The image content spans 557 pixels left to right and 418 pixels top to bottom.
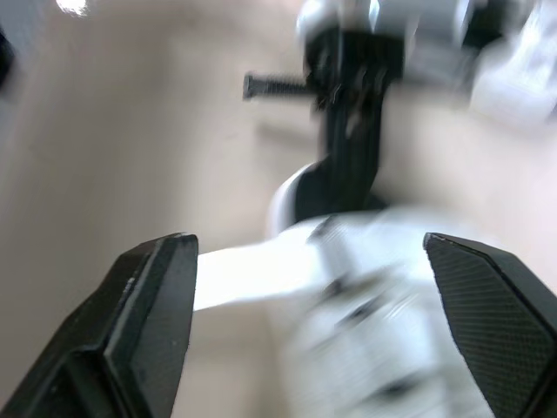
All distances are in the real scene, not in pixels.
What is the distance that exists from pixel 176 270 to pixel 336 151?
118mm

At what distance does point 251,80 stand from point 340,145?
0.066 m

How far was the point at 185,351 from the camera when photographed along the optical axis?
0.270 ft

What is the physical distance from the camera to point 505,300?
2.66 inches

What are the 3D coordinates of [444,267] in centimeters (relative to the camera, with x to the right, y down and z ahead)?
(4.5, 1.6, 9.3)

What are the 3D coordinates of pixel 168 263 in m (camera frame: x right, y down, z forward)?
(-0.024, 0.011, 0.074)

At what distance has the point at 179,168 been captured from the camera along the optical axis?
7.36 inches

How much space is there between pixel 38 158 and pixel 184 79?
3.72 inches

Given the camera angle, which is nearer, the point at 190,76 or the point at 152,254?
the point at 152,254

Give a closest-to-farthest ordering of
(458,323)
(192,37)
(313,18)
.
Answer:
(458,323) < (313,18) < (192,37)

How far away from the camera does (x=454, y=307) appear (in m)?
0.088

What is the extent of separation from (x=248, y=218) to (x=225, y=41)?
0.442ft

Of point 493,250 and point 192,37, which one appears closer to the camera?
point 493,250

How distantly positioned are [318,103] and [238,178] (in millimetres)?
62

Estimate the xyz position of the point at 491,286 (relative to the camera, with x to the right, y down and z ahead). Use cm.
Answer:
(4.5, 1.6, 7.2)

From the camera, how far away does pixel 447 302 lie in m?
0.092

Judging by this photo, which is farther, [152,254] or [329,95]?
[329,95]

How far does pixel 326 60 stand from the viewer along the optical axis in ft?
0.543

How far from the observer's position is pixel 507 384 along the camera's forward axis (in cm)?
6.7

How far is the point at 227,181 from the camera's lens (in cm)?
19.2

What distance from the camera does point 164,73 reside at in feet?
0.687

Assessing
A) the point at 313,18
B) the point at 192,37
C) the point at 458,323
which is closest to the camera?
the point at 458,323

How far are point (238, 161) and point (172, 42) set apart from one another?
9.7cm
